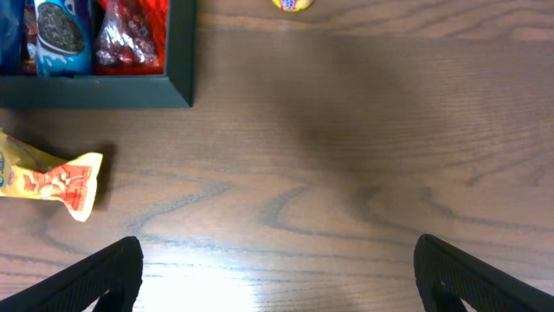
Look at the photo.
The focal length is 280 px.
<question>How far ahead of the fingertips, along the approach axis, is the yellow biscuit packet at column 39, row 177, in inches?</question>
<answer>5.9 inches</answer>
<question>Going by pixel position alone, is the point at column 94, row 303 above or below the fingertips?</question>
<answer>Below</answer>
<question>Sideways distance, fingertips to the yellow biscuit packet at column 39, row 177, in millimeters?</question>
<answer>Left 217 millimeters</answer>
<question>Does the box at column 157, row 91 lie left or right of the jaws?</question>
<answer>Left</answer>
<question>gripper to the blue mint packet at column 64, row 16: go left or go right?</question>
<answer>Left</answer>
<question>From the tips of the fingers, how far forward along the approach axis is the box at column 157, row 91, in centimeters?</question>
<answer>18.5 centimeters</answer>
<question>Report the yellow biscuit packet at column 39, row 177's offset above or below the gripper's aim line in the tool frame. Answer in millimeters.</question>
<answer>Down 54 millimeters</answer>
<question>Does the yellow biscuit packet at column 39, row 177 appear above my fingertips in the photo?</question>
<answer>Yes</answer>
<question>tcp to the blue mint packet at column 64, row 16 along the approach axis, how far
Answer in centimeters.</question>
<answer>20.0 centimeters</answer>
